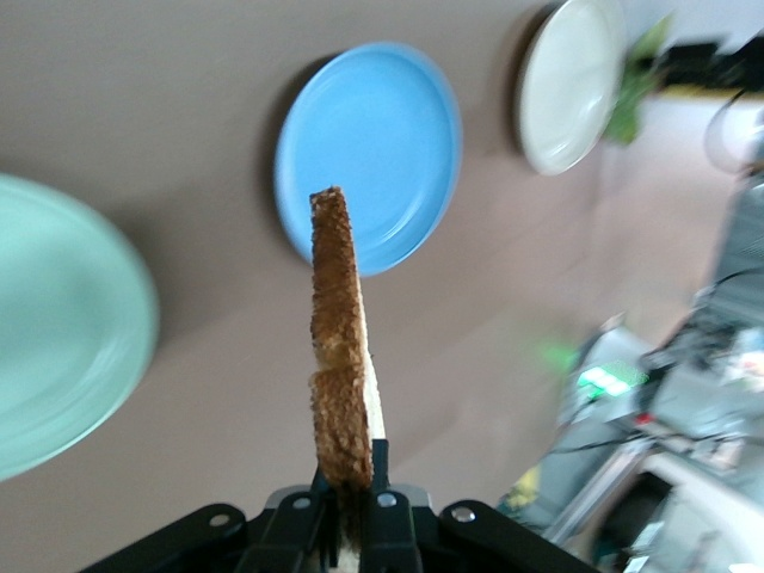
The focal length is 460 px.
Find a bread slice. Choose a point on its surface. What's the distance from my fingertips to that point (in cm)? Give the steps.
Where the fingertips would meet: pixel (356, 466), depth ≈ 16.4 cm
Bread slice: pixel (346, 394), depth ≈ 11.6 cm
Forward = object depth − fingertip depth = 11.6 − 16.4 = -4.8 cm
Right of the fingertips ≈ 0.1 cm
Down from the fingertips ≈ -3.6 cm
Total distance = √(forward² + right² + down²) = √((-4.8)² + 0.1² + (-3.6)²) = 6.0 cm
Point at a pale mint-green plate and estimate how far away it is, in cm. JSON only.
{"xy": [78, 295], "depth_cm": 31.1}
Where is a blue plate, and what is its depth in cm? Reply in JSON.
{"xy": [373, 128], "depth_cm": 42.1}
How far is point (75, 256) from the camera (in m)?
0.300
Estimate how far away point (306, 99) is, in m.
0.363
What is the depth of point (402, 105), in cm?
43.2
